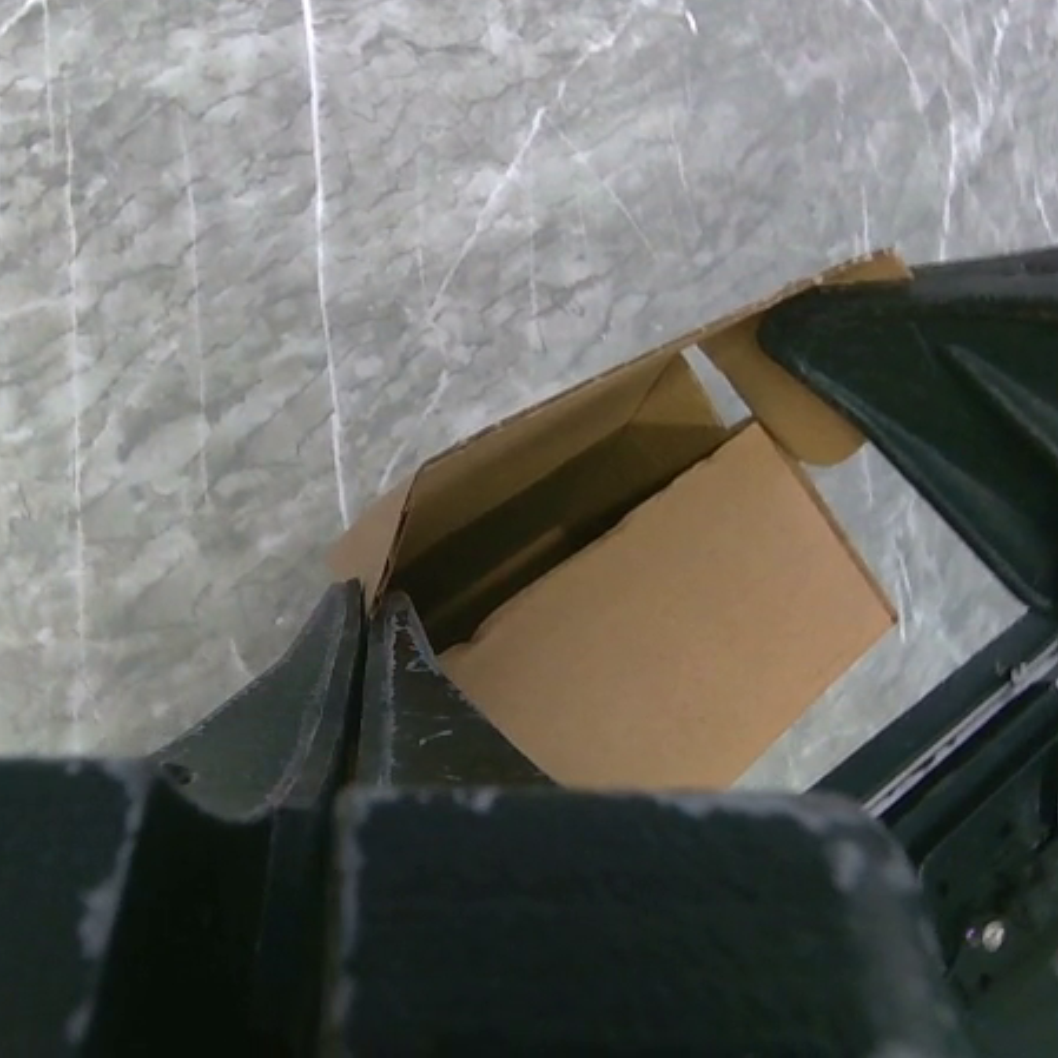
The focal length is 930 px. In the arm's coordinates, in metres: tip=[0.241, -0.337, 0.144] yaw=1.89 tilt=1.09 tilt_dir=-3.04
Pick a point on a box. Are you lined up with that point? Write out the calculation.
Box: pixel (632, 576)
Going straight down, the gripper lands at: (218, 624)
Gap right in the image: about 0.063 m
Gap up in the image: about 0.009 m
Image right, in the arm's axes = (cos(yaw), sin(yaw)) = (cos(1.89), sin(1.89)) = (-0.314, 0.949)
Image up, in the arm's axes = (-sin(yaw), cos(yaw)) = (-0.949, -0.314)
Move = gap right * image right + gap up * image up = 0.063 * (-0.314, 0.949) + 0.009 * (-0.949, -0.314) = (-0.028, 0.057) m
Goal = tip + move = (0.241, -0.337) + (-0.028, 0.057) = (0.213, -0.280) m
Length of the move = sqrt((-0.028)^2 + 0.057^2) = 0.064 m
Lined up (within 0.02 m)? 0.064 >= 0.02, so no
